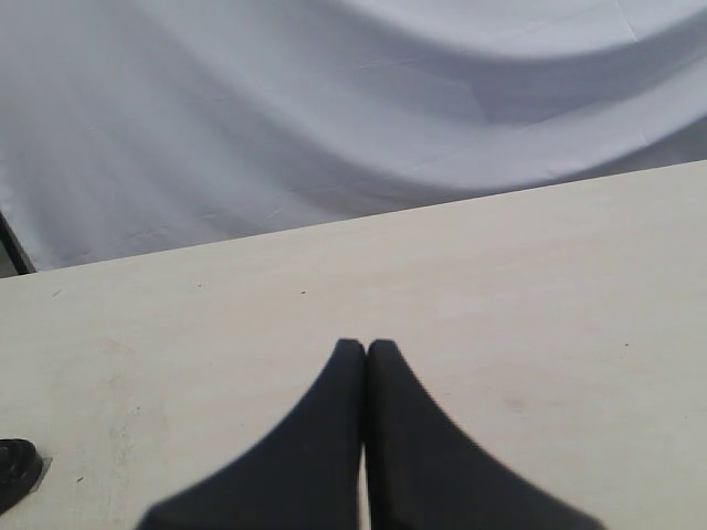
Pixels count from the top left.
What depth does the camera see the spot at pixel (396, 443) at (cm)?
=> 7.7 cm
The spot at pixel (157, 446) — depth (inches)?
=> 16.2 in
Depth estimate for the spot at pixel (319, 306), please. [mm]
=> 547 mm
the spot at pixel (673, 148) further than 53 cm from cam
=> yep
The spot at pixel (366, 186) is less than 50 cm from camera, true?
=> nope
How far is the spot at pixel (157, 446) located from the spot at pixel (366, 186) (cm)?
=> 81.6 cm
